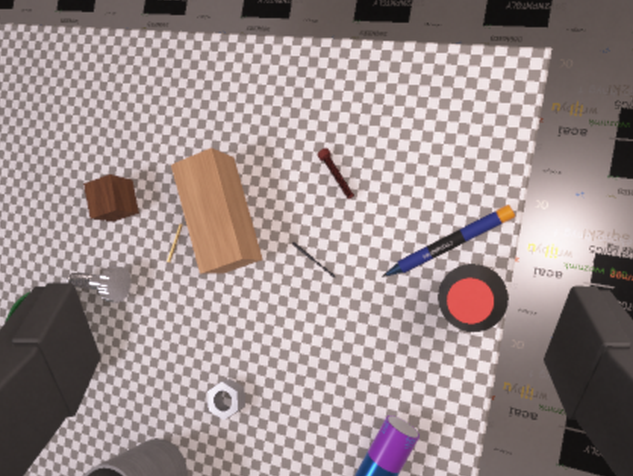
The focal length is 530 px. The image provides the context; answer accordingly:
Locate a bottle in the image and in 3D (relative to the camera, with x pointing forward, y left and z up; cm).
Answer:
(473,297), at (35.1, -10.4, -4.0)

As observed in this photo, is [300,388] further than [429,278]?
Yes

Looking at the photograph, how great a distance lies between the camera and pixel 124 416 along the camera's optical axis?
1.890 ft

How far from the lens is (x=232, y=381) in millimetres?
534

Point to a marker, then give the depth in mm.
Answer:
(452, 240), 463 mm

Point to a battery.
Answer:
(386, 457)

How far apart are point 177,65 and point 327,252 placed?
0.263 m

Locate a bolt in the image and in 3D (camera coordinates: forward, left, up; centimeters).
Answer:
(335, 172), at (50.5, -1.8, 6.2)

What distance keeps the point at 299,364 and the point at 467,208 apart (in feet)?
0.711

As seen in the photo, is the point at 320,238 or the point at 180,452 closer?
the point at 320,238

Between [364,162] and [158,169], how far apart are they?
0.748 ft

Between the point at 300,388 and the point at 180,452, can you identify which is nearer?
the point at 300,388

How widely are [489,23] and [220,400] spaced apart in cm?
92.5

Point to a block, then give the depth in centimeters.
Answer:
(215, 212), 50.1 centimeters

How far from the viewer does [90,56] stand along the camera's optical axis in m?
0.617

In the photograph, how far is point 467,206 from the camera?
1.551ft

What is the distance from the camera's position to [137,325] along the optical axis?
57.7 centimetres

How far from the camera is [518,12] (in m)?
1.064

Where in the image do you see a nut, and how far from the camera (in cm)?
[218,402], 53.2 cm

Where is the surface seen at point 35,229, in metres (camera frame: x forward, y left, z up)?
(0.629, 0.328, 0.009)

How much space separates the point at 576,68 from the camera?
1024 millimetres

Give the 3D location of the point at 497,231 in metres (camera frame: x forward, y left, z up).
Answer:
(0.463, -0.158, 0.006)

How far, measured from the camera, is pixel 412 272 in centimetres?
48.5
